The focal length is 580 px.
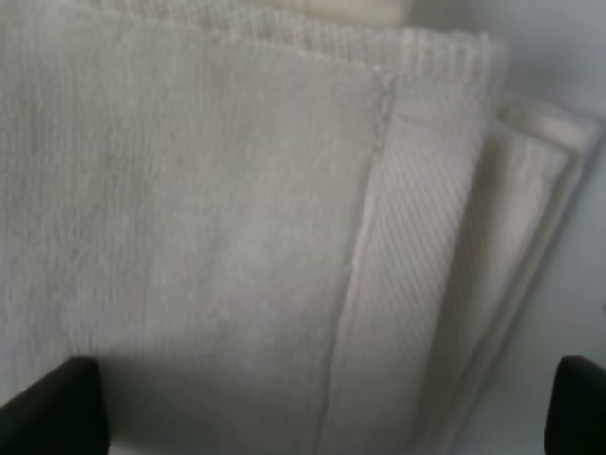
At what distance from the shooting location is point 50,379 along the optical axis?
0.338 ft

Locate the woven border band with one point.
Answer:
(418, 238)

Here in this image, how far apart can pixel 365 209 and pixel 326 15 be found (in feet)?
0.119

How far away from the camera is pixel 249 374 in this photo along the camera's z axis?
0.412ft

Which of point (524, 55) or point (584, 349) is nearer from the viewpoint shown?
point (524, 55)

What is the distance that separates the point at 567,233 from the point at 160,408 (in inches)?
3.70

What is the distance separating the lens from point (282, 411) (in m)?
0.129

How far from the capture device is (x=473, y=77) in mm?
104

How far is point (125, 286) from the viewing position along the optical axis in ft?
0.386

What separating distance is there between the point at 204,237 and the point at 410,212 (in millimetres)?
41

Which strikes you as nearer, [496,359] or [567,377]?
[567,377]

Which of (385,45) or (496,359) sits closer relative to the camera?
(385,45)

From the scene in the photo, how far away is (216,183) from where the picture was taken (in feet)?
0.364

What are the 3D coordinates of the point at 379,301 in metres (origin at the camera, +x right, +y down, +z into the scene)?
(0.015, 0.015, 0.119)

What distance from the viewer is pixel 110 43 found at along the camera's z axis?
102 mm

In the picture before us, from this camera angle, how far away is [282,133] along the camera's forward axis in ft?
0.354

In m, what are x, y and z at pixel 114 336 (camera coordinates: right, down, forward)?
(-0.040, 0.022, 0.121)
